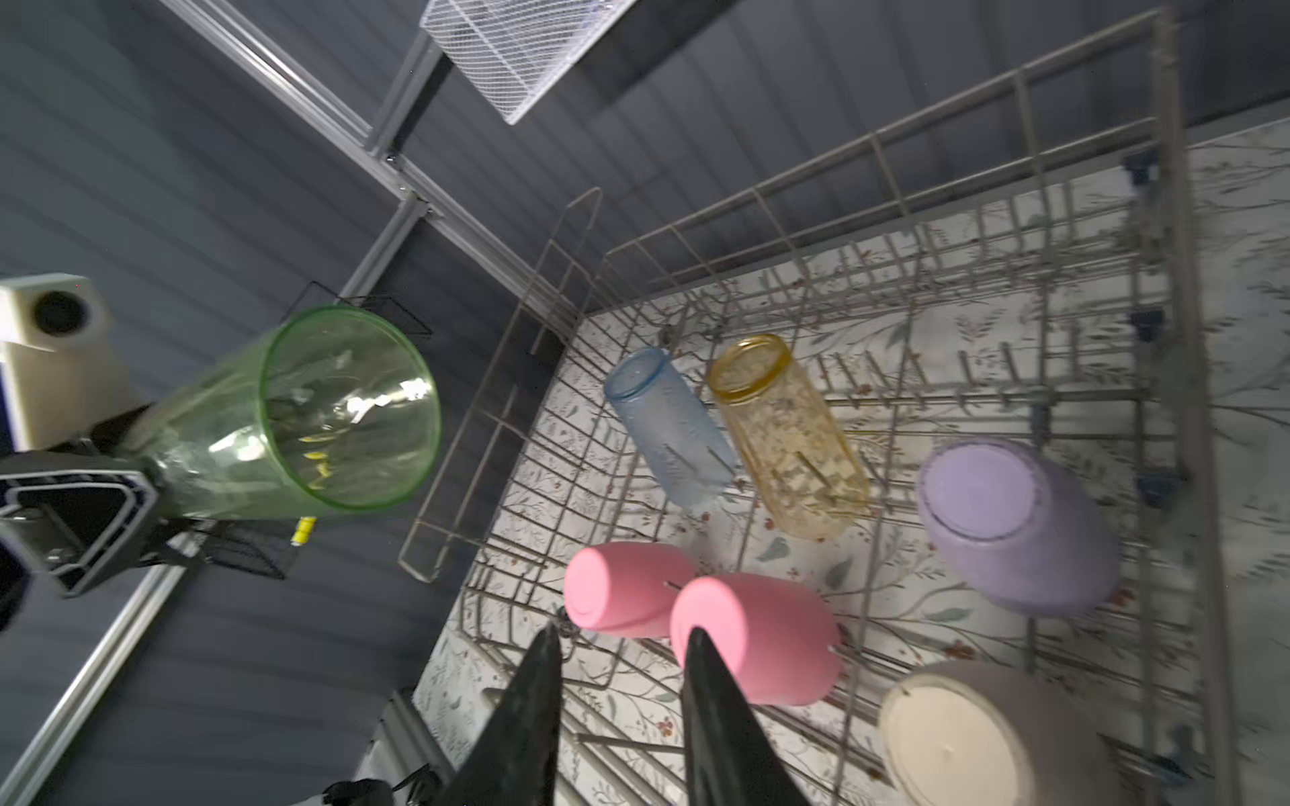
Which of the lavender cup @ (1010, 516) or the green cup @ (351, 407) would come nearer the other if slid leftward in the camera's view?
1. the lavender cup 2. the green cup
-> 1.
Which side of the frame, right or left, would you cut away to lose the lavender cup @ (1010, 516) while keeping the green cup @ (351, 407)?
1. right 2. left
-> 1.
